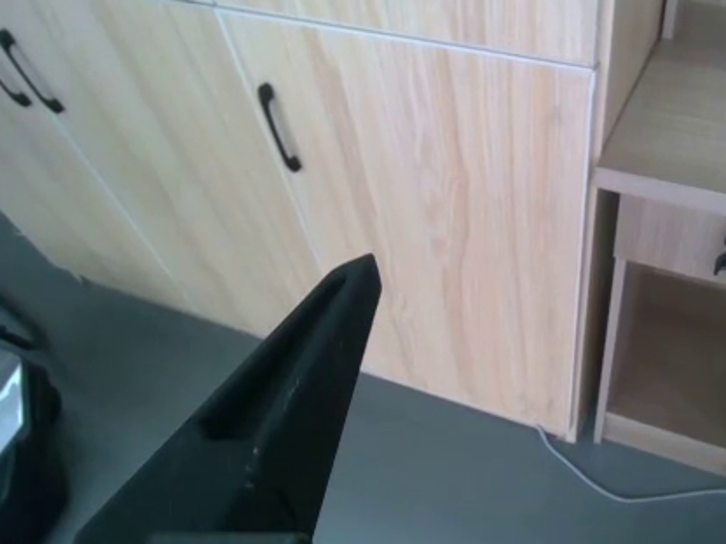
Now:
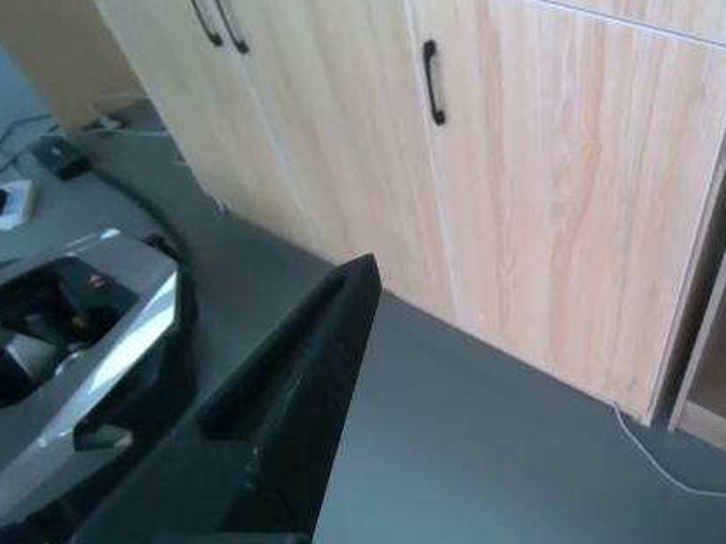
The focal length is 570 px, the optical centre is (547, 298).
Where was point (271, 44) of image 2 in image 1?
[89, 100]
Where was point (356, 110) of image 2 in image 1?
[202, 163]
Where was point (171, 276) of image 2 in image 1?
[16, 371]
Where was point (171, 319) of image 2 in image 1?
[21, 422]
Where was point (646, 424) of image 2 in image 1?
[572, 441]
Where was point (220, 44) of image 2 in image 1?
[28, 104]
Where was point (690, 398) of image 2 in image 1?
[609, 410]
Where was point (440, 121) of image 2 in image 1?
[295, 166]
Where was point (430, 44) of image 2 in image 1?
[265, 87]
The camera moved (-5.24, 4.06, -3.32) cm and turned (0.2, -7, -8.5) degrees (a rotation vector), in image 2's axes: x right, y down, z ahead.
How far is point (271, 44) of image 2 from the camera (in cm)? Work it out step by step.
In image 1: (89, 100)
Lens distortion: too large to triangulate
Estimated depth ≈ 83.2 cm
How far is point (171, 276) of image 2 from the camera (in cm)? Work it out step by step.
In image 1: (16, 371)
Lens distortion: too large to triangulate
Estimated depth ≈ 97.7 cm
